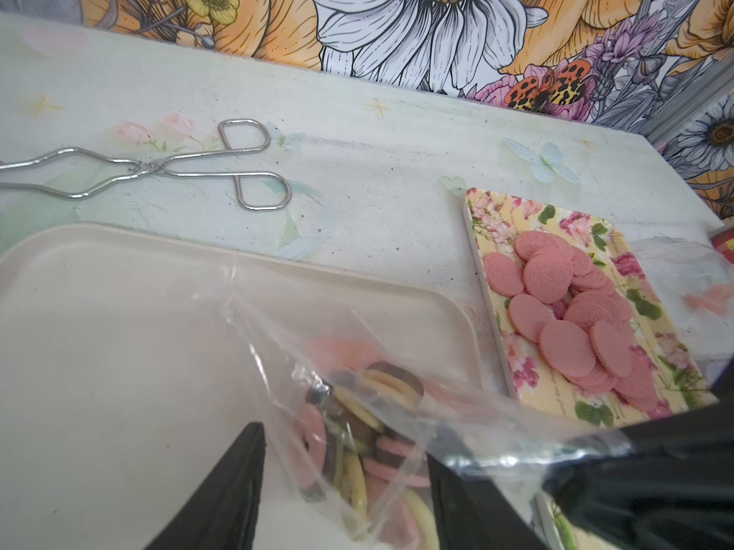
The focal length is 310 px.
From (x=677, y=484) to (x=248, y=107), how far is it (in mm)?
367

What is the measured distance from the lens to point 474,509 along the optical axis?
0.218 ft

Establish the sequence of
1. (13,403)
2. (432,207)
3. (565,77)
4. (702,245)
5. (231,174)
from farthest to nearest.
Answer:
(565,77)
(702,245)
(432,207)
(231,174)
(13,403)

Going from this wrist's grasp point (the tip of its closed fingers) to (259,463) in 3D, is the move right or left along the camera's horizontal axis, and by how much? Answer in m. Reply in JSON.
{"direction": "left", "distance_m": 0.027}

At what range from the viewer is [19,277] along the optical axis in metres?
0.17

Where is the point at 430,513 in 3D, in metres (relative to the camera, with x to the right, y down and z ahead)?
(0.018, 0.066, 0.094)

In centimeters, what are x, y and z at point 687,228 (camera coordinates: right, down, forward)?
(48.0, -6.7, 49.3)

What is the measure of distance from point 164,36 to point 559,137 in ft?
1.87

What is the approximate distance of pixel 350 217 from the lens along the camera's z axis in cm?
28.0

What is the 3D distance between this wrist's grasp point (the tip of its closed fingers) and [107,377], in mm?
151

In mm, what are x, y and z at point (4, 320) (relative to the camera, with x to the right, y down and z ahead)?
(-197, 23, 156)

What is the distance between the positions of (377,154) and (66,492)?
0.33 meters

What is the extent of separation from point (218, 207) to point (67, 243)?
0.313ft

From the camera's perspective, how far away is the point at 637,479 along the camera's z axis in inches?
3.30

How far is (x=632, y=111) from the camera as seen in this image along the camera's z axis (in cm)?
62.7

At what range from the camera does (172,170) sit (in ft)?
0.80

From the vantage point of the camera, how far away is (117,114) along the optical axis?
0.25 meters

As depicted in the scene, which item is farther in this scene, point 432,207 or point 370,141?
point 370,141

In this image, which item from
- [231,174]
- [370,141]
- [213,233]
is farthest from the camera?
[370,141]

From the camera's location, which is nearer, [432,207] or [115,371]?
[115,371]

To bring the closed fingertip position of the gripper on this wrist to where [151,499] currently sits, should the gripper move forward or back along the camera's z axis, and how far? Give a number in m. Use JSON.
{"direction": "forward", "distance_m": 0.049}

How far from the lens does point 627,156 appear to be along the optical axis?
55.7cm

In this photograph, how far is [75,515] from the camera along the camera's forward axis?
134mm

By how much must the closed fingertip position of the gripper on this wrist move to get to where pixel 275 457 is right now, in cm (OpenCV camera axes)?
(-4.6, 4.7, 7.5)

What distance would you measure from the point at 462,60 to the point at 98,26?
457 millimetres

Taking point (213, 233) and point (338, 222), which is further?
point (338, 222)

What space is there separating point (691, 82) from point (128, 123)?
907 mm
